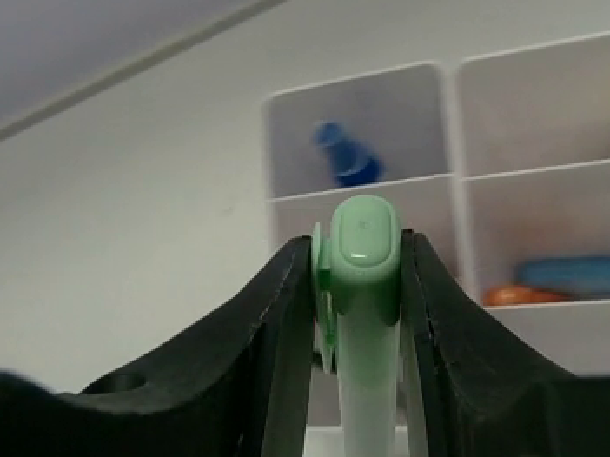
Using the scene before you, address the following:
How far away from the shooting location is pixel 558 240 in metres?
0.325

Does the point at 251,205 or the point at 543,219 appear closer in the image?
the point at 543,219

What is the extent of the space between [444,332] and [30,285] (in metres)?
0.542

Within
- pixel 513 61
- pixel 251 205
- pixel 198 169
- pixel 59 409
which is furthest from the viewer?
pixel 198 169

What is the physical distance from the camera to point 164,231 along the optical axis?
0.535 metres

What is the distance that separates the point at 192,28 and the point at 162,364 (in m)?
0.607

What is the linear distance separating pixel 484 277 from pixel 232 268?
0.226 m

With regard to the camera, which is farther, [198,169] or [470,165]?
[198,169]

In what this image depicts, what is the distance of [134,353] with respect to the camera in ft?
1.619

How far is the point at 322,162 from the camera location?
35.5cm

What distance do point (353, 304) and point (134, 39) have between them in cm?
58.3

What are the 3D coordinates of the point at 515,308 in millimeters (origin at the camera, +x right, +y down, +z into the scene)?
(88, 33, 283)

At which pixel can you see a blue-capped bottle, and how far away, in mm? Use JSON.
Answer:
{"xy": [344, 157], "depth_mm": 320}

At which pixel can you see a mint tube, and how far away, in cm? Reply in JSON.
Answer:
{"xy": [362, 336], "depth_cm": 14.5}

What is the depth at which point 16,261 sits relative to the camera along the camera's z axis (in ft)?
1.975

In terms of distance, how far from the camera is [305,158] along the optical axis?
352mm

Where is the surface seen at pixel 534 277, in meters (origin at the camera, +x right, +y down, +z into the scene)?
(0.118, 0.025, 0.348)

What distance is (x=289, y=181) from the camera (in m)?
0.346

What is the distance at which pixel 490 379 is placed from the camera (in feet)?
0.246
